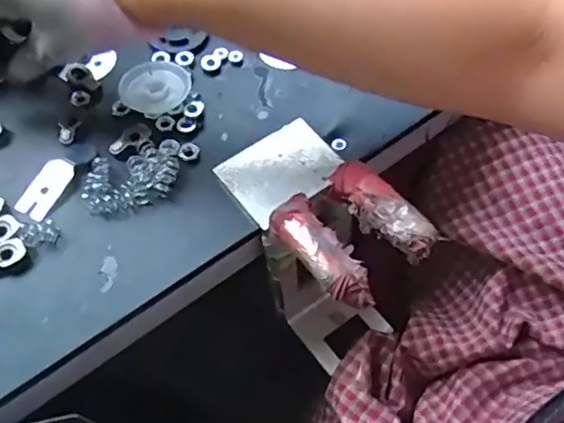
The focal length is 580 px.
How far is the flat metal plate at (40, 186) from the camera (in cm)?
37.9
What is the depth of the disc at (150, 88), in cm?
41.8
